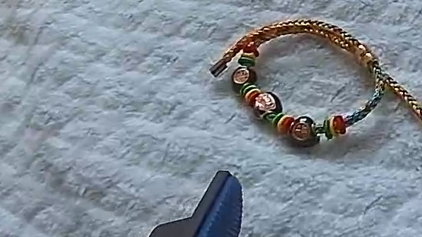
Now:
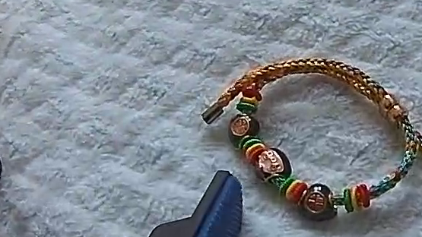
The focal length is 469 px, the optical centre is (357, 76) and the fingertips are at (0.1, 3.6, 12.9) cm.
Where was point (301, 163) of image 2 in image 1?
[290, 103]
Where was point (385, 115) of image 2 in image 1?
[359, 61]
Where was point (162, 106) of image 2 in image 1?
[174, 69]
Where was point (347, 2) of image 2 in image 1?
out of view
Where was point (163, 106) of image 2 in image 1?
[175, 69]
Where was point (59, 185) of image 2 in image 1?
[90, 141]
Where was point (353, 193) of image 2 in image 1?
[332, 122]
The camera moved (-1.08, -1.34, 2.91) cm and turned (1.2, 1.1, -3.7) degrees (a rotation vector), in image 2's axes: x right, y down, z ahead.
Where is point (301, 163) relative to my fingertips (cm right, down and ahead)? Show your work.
Same point in image 1: (290, 103)
Lens distortion: small
With the camera's turn undone = (290, 103) rotated by (-1.2, -1.1, 3.7) degrees = (279, 108)
Parallax in y = 108 − 163 = -55 px
Pixels from centre = 108 − 76 = 32 px
Depth = (focal length × move down − pixels from centre × move ahead) / parallax = (469 × (-1.34) − 32 × 2.91) / (-55) = (-628.46 − 93.12) / (-55) = -721.58 / (-55) = 13.1 cm
Right of the camera = (x − centre x) × depth / focal length = (301 − 357) × 13.1 / 469 = -1.6 cm
Down from the camera = (y − centre y) × depth / focal length = (163 − 76) × 13.1 / 469 = 2.4 cm
Offset = (right, down, depth) − fingertips = (-1.6, 2.4, 13.1) − (0.1, 3.6, 12.9) = (-1.7, -1.2, 0.2) cm
Is that point where the fingertips would close? maybe
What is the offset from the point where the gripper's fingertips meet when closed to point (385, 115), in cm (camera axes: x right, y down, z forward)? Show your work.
Same point in image 1: (359, 61)
Lens distortion: small
With the camera's turn undone = (359, 61) rotated by (-1.2, -1.1, 3.7) degrees = (351, 71)
Parallax in y = 71 − 115 = -44 px
Pixels from centre = 71 − 76 = -5 px
Depth = (focal length × move down − pixels from centre × move ahead) / parallax = (469 × (-1.34) − (-5) × 2.91) / (-44) = (-628.46 − (-14.55)) / (-44) = -613.91 / (-44) = 14.0 cm
Right of the camera = (x − centre x) × depth / focal length = (385 − 357) × 14.0 / 469 = 0.8 cm
Down from the camera = (y − centre y) × depth / focal length = (115 − 76) × 14.0 / 469 = 1.2 cm
Offset = (right, down, depth) − fingertips = (0.8, 1.2, 14.0) − (0.1, 3.6, 12.9) = (0.7, -2.4, 1.1) cm
Is that point where the fingertips would close? no
